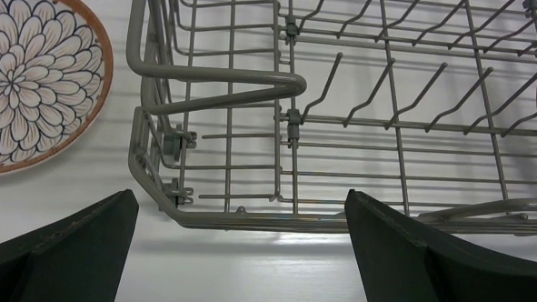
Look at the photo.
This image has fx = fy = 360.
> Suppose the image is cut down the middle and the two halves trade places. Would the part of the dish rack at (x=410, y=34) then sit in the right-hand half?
no
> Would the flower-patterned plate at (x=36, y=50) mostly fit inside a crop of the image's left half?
yes
